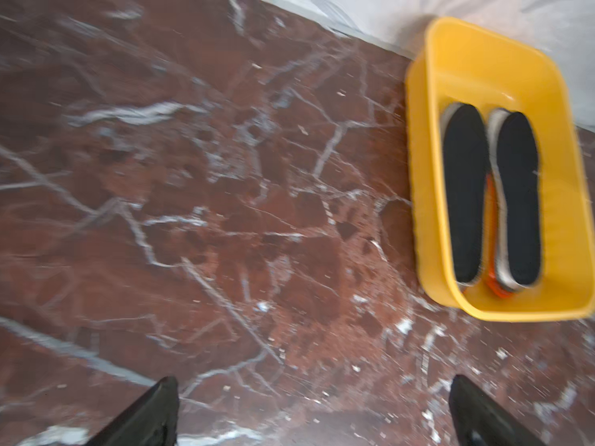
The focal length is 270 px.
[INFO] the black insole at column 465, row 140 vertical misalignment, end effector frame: Up by 0.034m.
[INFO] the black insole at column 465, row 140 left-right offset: Right by 0.202m.
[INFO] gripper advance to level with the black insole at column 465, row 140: 0.317m.
